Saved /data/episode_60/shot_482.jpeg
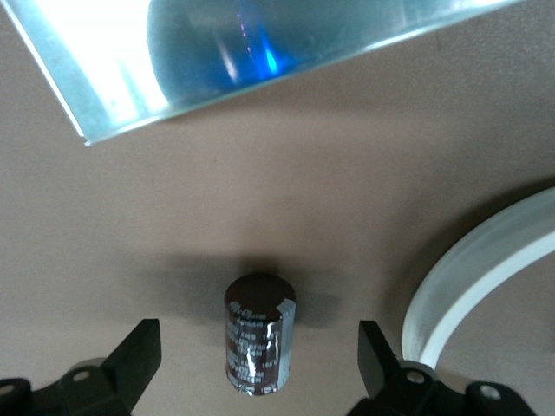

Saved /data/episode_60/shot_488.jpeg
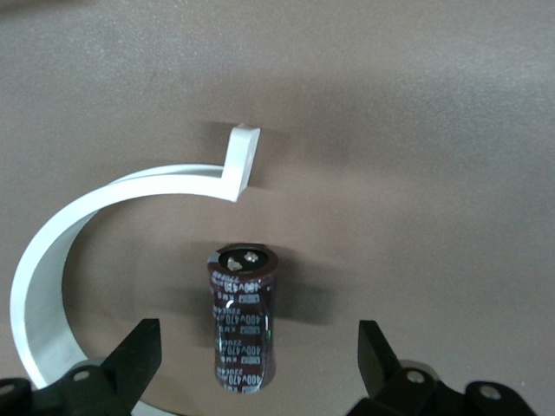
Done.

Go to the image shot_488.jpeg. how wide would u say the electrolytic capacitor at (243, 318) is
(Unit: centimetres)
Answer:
For the electrolytic capacitor at (243, 318), the width is 2.4 centimeters.
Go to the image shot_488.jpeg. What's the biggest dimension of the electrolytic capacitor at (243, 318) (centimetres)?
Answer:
Based on the photo, the length of the electrolytic capacitor at (243, 318) is estimated at 6.7 centimeters.
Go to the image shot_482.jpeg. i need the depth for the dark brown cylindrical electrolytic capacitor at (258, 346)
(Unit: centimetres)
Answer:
The distance from the camera to the dark brown cylindrical electrolytic capacitor at (258, 346) is 13.5 centimeters.
